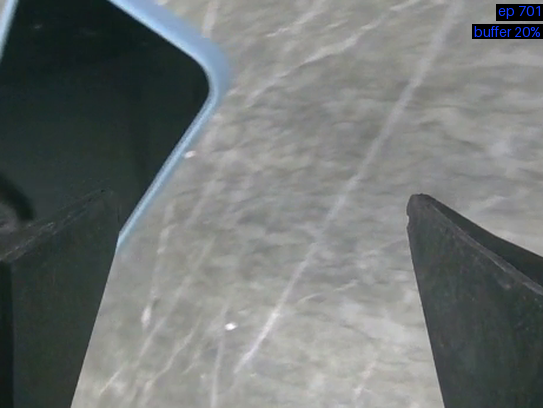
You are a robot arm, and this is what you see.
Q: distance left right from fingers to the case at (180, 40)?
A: left: 1.0 in
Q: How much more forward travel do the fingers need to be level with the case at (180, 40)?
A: about 1.7 in
